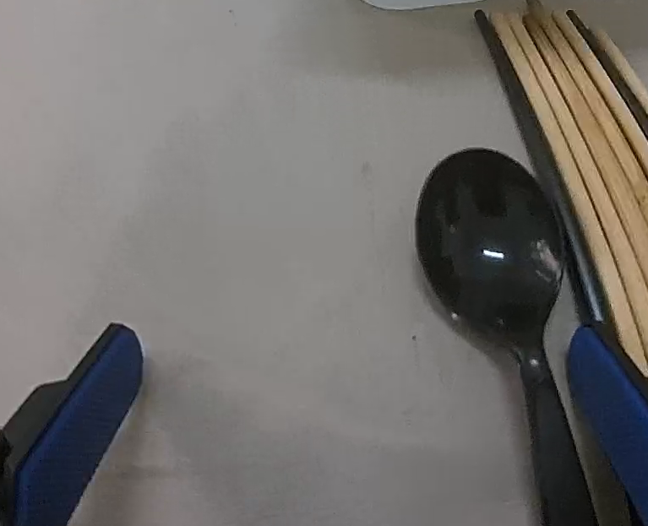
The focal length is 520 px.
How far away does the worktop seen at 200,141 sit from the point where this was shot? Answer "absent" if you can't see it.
about 5.9 inches
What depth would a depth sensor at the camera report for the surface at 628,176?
about 4.8 inches
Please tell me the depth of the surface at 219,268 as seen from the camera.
about 5.1 inches
